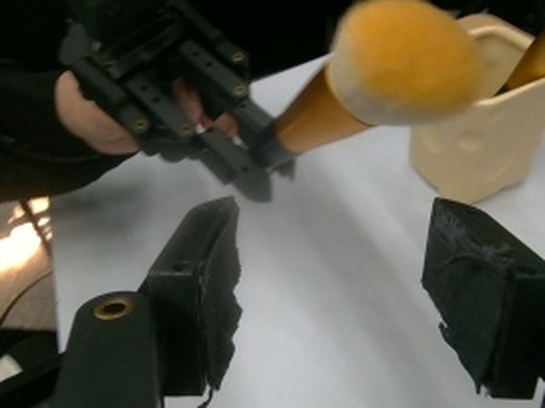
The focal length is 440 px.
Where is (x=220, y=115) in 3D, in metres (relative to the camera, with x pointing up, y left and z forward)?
(0.049, 0.029, 0.246)

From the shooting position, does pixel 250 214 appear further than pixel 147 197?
No

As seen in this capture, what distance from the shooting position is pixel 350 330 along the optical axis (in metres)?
0.308

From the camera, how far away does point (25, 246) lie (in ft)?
4.399

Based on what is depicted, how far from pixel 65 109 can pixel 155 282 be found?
0.248 m

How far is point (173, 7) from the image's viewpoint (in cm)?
23.7

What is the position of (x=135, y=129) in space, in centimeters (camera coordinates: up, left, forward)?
(3.4, 6.3, 20.4)

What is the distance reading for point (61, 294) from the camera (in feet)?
1.239

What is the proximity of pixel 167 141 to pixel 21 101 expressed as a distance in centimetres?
14.2

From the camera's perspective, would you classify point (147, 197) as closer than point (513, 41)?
No

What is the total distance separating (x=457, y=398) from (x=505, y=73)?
0.820 ft

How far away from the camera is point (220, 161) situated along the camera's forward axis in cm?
20.0

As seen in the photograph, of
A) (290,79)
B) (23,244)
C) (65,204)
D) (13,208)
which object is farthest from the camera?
(13,208)

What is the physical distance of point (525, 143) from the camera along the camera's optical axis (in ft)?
1.044

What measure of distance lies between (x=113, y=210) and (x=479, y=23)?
514 millimetres

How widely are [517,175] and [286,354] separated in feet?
0.764

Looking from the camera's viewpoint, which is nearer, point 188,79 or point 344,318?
point 188,79

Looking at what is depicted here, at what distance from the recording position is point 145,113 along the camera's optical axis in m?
0.213

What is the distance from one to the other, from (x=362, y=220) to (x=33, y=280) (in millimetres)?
1165

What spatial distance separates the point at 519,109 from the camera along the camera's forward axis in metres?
0.288

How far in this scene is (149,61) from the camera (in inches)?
8.78

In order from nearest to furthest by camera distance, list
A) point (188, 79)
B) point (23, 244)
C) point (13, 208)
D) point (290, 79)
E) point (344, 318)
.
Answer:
point (188, 79) < point (344, 318) < point (290, 79) < point (23, 244) < point (13, 208)

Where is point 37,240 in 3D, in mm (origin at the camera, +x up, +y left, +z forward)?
(-111, 713, 1348)
